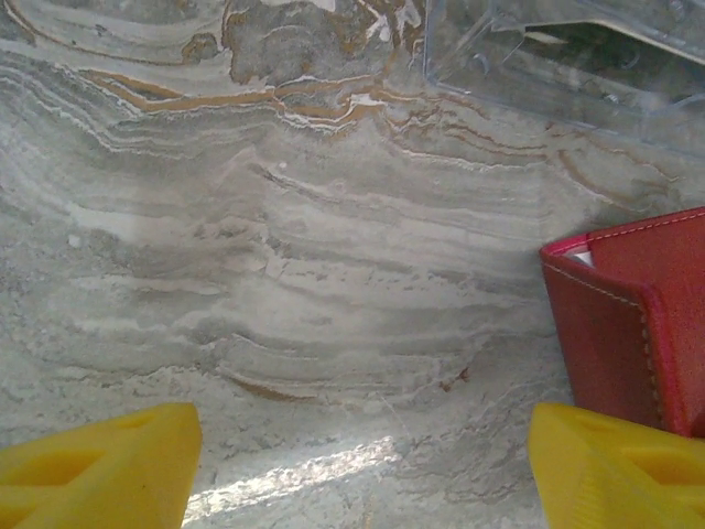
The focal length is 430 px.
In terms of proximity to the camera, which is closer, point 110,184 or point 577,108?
point 110,184

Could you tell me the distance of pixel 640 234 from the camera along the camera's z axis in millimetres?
155

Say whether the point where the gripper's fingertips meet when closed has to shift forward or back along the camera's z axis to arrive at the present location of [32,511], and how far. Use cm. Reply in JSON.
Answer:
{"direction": "back", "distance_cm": 3.8}

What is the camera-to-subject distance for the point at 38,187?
0.097m

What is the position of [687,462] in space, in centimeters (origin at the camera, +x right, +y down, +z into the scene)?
(5.2, 3.1, 6.7)

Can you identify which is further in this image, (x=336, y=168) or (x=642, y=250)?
(x=642, y=250)

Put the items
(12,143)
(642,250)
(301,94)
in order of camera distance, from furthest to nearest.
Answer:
(642,250) → (301,94) → (12,143)

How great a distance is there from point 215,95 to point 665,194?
17.9 cm

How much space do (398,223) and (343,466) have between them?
0.073m

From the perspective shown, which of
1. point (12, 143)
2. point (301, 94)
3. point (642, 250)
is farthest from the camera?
point (642, 250)

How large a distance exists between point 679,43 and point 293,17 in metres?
0.166

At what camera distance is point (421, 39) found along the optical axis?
5.27 inches

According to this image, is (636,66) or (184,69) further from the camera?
(636,66)

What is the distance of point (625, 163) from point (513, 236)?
6.4 centimetres

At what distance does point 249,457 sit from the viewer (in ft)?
0.376

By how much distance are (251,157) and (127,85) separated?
33 mm

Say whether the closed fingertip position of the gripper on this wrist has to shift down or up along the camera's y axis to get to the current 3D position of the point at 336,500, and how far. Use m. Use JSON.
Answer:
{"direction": "down", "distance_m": 0.033}

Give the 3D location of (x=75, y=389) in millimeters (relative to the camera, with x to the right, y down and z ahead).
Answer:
(-66, 29, 99)

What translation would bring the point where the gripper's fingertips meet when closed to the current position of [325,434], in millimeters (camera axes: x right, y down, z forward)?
(-11, 13, 30)

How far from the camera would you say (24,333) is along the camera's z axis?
0.096 meters

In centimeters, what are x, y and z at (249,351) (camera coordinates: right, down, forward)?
(-2.9, 2.3, 11.5)

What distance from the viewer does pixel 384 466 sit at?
0.426 feet

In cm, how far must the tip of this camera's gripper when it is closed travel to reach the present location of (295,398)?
3.2

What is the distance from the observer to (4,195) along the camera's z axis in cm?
9.4

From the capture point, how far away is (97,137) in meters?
0.101

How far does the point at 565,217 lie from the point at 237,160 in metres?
0.116

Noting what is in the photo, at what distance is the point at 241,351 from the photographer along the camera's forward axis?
11.4 cm
